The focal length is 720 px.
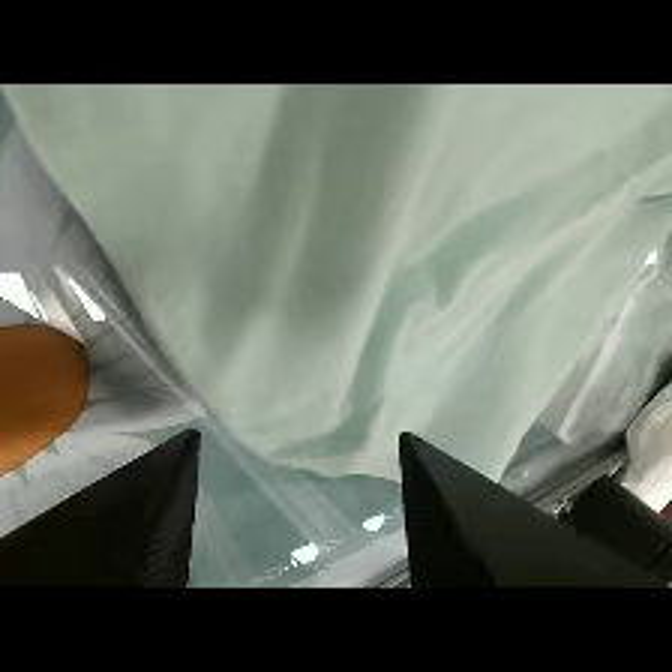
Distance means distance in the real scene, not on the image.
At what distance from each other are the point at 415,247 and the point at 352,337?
0.109 feet

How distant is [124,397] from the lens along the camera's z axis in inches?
6.52

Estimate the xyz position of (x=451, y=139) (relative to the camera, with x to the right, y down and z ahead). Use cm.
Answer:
(3.8, -5.7, 19.7)

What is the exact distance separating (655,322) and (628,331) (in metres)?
0.05

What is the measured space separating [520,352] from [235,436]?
0.17 meters

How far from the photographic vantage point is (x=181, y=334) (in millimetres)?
167

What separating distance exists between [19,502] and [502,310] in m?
0.20

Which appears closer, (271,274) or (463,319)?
(271,274)

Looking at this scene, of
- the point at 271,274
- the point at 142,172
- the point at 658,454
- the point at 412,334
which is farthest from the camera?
the point at 658,454

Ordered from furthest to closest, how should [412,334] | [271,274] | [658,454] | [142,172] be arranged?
[658,454], [412,334], [271,274], [142,172]

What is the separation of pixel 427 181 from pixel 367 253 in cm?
2.6

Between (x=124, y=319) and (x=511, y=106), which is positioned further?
(x=511, y=106)

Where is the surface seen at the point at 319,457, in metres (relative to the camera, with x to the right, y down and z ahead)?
(0.002, 0.039, 0.254)

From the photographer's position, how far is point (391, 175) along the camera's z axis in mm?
187

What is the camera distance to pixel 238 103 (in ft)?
0.46

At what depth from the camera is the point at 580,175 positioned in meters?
0.27

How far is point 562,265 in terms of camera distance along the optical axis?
1.005ft

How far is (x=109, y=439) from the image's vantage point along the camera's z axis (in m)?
0.17

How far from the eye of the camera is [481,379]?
0.32 meters

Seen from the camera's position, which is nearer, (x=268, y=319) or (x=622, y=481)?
(x=268, y=319)

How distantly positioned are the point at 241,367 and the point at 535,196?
0.423 feet

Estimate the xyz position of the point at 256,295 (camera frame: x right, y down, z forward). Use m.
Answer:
(-0.014, -0.013, 0.178)

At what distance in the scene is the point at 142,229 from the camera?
14.1 centimetres
